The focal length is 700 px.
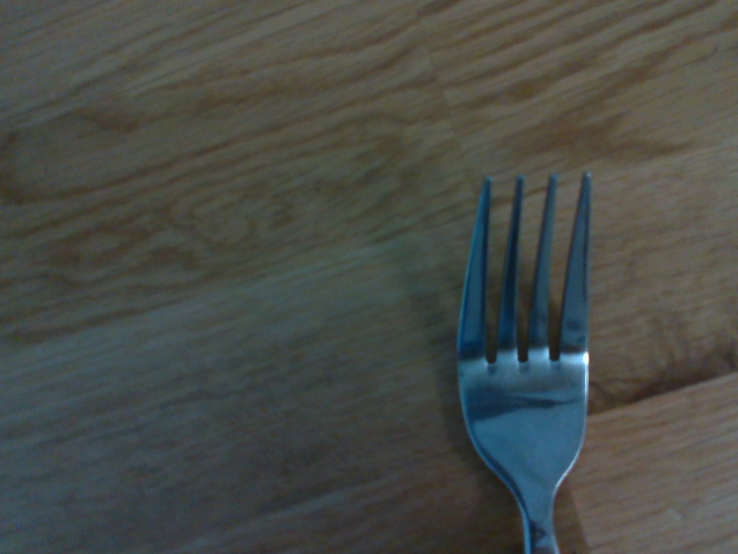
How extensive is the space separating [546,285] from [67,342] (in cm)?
10.3

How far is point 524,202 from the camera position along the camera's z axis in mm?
153

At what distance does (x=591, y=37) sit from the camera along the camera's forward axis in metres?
0.157

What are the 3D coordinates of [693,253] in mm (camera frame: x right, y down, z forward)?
(69, -5, 151)

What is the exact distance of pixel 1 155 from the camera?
0.518 feet

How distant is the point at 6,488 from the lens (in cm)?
14.9

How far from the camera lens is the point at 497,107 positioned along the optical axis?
0.156 m

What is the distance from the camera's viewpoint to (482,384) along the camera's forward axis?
5.69 inches

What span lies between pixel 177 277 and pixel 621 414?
98mm

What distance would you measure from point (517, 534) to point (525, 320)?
4.4 centimetres

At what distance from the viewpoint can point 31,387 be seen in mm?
152

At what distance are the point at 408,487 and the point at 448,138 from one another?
76mm

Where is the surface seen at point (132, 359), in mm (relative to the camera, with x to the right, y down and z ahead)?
(-51, 18, 152)

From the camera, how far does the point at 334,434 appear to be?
5.85 inches

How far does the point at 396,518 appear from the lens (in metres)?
0.146

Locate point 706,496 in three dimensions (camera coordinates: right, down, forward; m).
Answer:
(0.069, 0.045, 0.145)

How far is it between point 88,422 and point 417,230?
0.081 metres

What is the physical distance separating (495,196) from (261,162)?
52 millimetres
